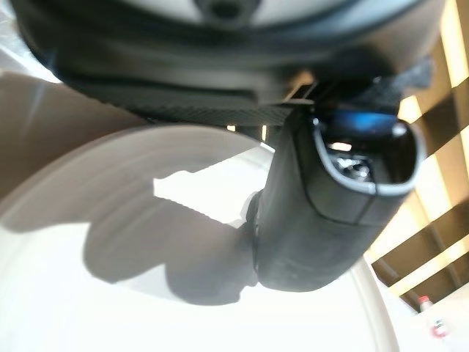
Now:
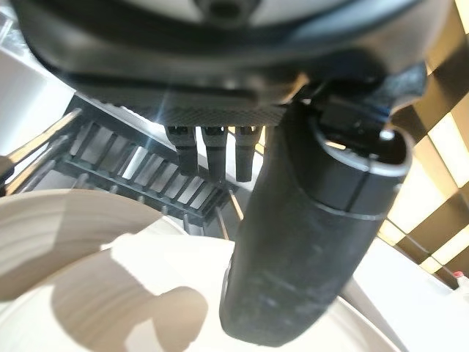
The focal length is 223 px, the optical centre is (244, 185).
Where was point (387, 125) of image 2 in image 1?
on the gripper
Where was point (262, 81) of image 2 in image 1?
on the gripper
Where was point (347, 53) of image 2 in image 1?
on the gripper
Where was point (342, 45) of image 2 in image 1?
on the gripper
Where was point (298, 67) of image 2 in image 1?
on the gripper
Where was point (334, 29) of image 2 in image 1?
on the gripper
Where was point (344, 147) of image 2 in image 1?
on the gripper
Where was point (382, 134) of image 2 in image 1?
on the gripper
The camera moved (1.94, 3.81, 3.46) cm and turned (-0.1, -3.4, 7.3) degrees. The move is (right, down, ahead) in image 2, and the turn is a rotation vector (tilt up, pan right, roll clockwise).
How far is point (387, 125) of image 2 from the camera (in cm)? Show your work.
Match in image 1: it moves with the camera, so can't triangulate
Estimated depth ≈ 5.4 cm
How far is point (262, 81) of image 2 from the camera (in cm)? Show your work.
Match in image 1: it moves with the camera, so can't triangulate
Estimated depth ≈ 5.4 cm
